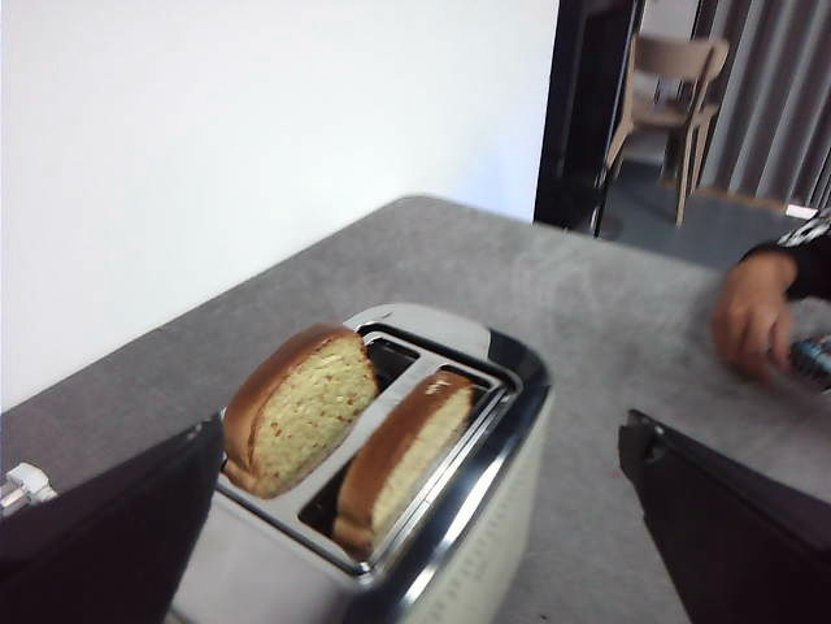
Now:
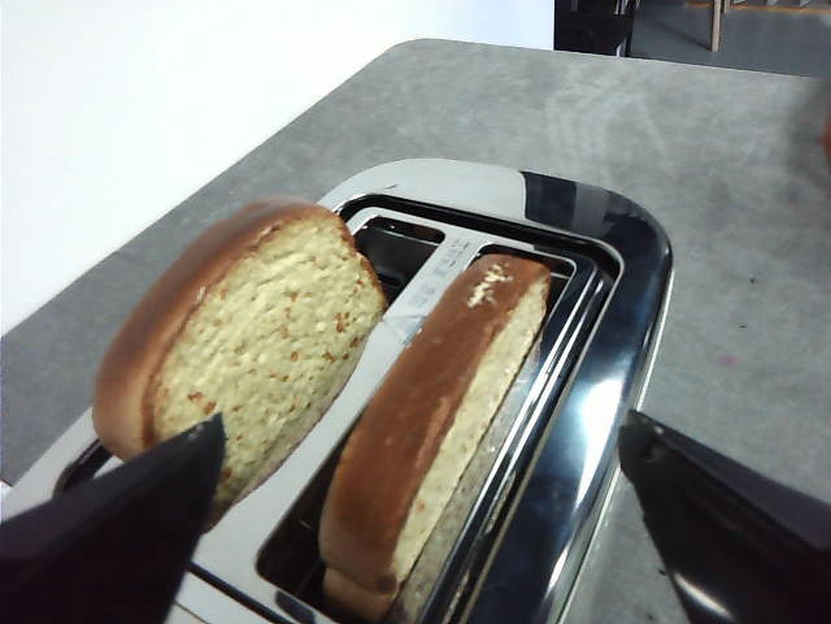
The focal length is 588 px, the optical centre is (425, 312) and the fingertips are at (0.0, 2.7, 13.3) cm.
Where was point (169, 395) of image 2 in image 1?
[264, 421]
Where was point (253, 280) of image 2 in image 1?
[313, 366]
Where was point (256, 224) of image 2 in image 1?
[320, 336]
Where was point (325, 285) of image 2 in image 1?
[346, 375]
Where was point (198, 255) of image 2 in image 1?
[290, 348]
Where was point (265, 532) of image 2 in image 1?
[301, 503]
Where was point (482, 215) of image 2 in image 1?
[444, 346]
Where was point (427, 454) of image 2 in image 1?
[397, 460]
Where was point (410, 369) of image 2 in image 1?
[394, 421]
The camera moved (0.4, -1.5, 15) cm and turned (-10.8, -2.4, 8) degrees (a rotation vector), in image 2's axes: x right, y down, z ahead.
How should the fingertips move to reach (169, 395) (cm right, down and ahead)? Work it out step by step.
Match in image 1: (264, 421)
Lens distortion: small
Corrected for the turn = (264, 421) rotated by (10.8, 2.4, -8) degrees = (302, 328)
Shift in x = 302 - 169 = 133 px
Pixels from centre = 302 - 425 = -123 px
Depth = (focal length × move right - pixels from centre × move ahead) / shift = (588 × 0.4 - (-123) × 15) / 133 = (235.2 - (-1845)) / 133 = 2080.2 / 133 = 15.6 cm
Right of the camera = (x - centre x) × depth / focal length = (169 - 425) × 15.6 / 588 = -6.8 cm
Down from the camera = (y - centre y) × depth / focal length = (395 - 312) × 15.6 / 588 = 2.2 cm
Offset = (right, down, depth) - fingertips = (-6.8, 2.2, 15.6) - (0.0, 2.7, 13.3) = (-6.8, -0.5, 2.3) cm
Between the fingers? no
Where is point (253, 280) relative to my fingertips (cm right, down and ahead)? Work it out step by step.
Match in image 1: (313, 366)
Lens distortion: small
Corrected for the turn = (313, 366) rotated by (10.8, 2.4, -8) degrees = (339, 268)
Shift in x = 339 - 253 = 86 px
Pixels from centre = 339 - 425 = -86 px
Depth = (focal length × move right - pixels from centre × move ahead) / shift = (588 × 0.4 - (-86) × 15) / 86 = (235.2 - (-1290)) / 86 = 1525.2 / 86 = 17.7 cm
Right of the camera = (x - centre x) × depth / focal length = (253 - 425) × 17.7 / 588 = -5.2 cm
Down from the camera = (y - centre y) × depth / focal length = (280 - 312) × 17.7 / 588 = -1.0 cm
Offset = (right, down, depth) - fingertips = (-5.2, -1.0, 17.7) - (0.0, 2.7, 13.3) = (-5.2, -3.7, 4.4) cm
Between the fingers? no
